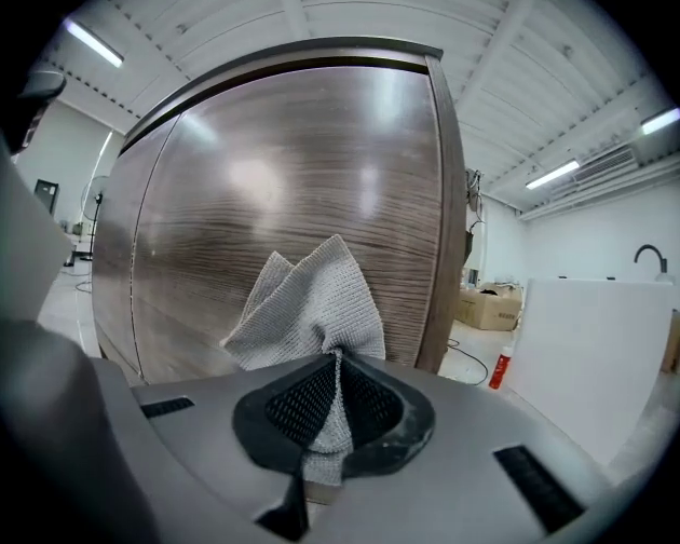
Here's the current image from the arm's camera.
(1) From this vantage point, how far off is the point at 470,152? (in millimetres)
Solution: 2032 millimetres
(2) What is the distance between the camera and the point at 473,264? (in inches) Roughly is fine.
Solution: 120 inches
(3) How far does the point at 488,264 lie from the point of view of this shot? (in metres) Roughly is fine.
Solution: 2.86 metres
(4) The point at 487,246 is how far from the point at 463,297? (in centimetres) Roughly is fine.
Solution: 193 centimetres
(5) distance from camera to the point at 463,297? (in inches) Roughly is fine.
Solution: 80 inches
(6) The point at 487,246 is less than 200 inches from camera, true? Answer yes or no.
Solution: yes
